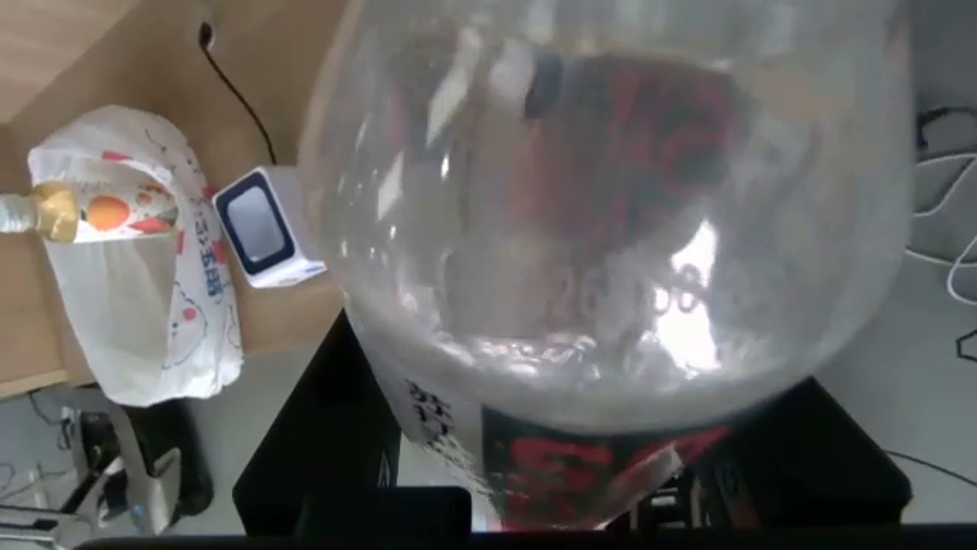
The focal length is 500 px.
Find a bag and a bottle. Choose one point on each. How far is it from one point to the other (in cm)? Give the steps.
Bag: pixel (147, 291), depth ≈ 66.6 cm
Bottle: pixel (77, 213), depth ≈ 54.0 cm
Gap across the image ≈ 8.9 cm
Depth gap = 66.6 - 54.0 = 12.6 cm
Straight-line distance = sqrt(gap across the image^2 + depth gap^2) = sqrt(8.9^2 + 12.6^2) = 15.4 cm
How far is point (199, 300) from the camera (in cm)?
55.9
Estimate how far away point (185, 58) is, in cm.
65.4
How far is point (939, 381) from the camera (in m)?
0.876
